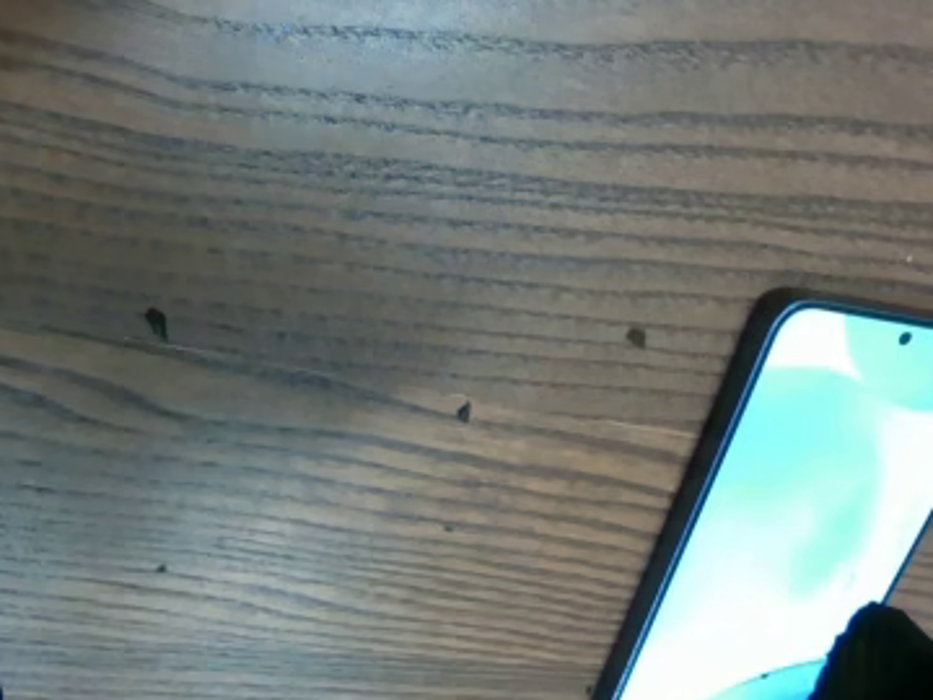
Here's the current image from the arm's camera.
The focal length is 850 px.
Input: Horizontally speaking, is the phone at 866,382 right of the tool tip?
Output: yes
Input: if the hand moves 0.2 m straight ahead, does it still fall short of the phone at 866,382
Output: no
